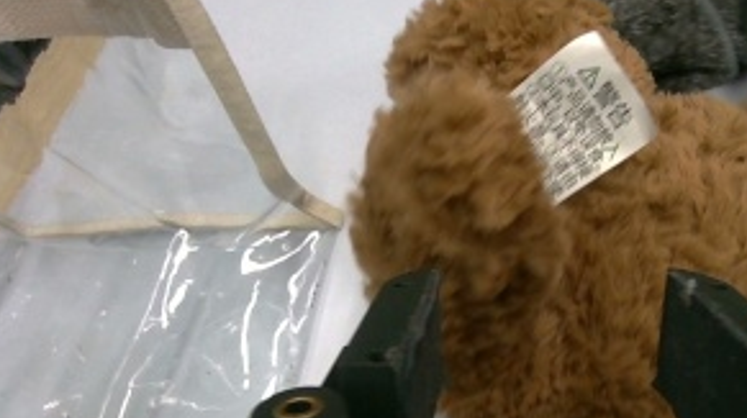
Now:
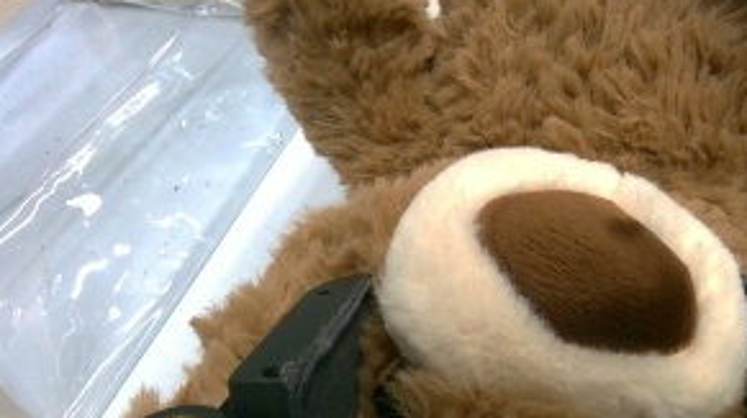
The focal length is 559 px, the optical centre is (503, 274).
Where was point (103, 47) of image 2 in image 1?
[77, 294]
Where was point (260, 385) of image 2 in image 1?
on the gripper
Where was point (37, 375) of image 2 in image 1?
out of view
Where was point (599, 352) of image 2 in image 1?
out of view
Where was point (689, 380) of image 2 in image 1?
out of view
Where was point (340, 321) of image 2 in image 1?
on the gripper
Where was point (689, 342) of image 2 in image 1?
out of view
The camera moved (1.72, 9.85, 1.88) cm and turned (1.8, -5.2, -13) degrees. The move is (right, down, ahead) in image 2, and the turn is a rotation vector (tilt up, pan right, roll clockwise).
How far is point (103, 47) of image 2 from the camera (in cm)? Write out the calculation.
Match in image 1: (77, 294)
Lens distortion: small
Without the rotation = (77, 294) rotated by (-1.8, 5.2, 13) degrees = (156, 225)
Parallax in y = 225 - 47 = 178 px
Pixels from centre = 225 - 274 = -49 px
Depth = (focal length * move down - pixels from centre * move ahead) / parallax = (559 * 9.85 - (-49) * 1.88) / 178 = (5506.15 - (-92.12)) / 178 = 5598.27 / 178 = 31.5 cm
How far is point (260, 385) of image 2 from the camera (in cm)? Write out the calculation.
Match in image 1: it moves with the camera, so can't triangulate
Depth ~ 6.7 cm
